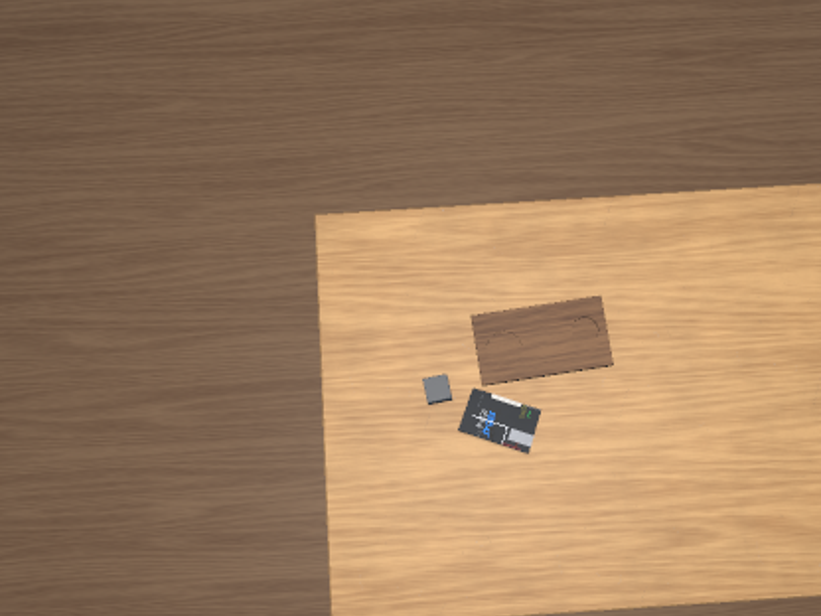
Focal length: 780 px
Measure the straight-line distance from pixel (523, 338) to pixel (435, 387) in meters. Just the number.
0.124
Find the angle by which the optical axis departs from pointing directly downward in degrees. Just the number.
13
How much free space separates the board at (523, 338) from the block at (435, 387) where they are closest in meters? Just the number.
0.039
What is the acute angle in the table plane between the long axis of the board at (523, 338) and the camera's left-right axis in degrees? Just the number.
8
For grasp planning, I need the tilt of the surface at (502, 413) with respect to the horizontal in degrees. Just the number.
26
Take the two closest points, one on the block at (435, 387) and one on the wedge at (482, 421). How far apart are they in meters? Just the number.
0.019
